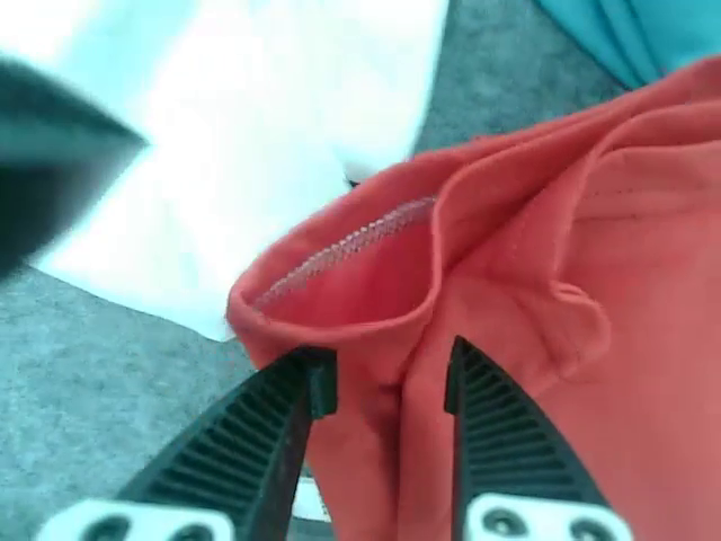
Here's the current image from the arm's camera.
Find the distance between the point at <171, 342> and the camera. Answer in m. Round it. Tell me briefly.
Somewhere near 0.16 m.
How far back from the lens is the point at <578, 52>? Answer in m. Round it. Tell me briefly.
About 0.16 m from the camera.
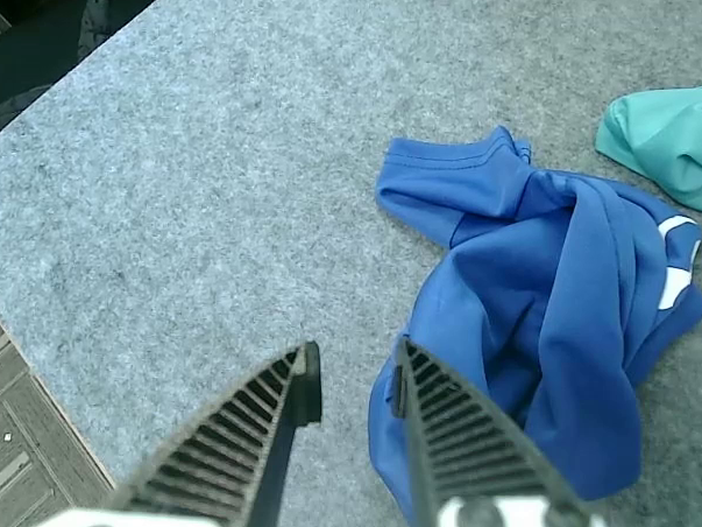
Find the distance between the point at <685, 180> and the camera. Answer in m. Round it. Tell me briefly.
Somewhere near 0.27 m.
How far back from the lens is the point at <54, 360>? Answer in m. Round it. Tell me briefly.
About 0.32 m from the camera.
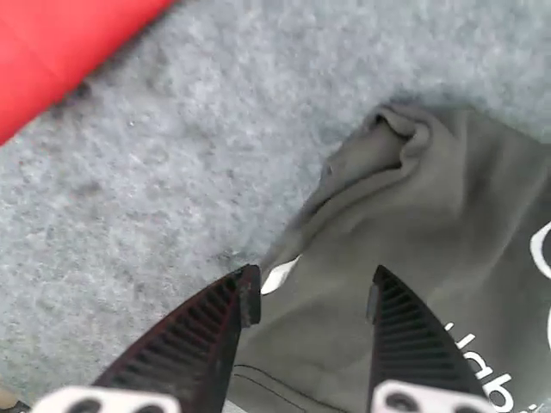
Find the distance between the point at <116, 14> and the camera. Answer in m. Round it. Tell me briefly.
Somewhere near 0.13 m.
How far back from the lens is the point at <55, 179>? Answer in m. Round it. Tell me briefly.
About 0.17 m from the camera.
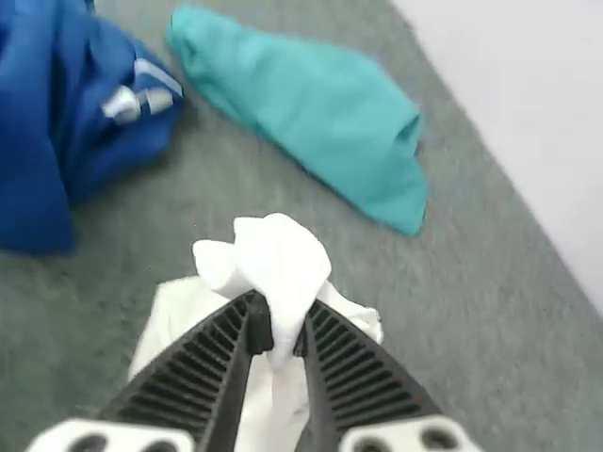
Find the distance between the point at <570, 185> and the camera. Answer in m. Round it. Tell me briefly.
Somewhere near 0.40 m.
How far back from the lens is the point at <170, 88>? Answer in m. Round it. Tell me briefly.
About 0.29 m from the camera.
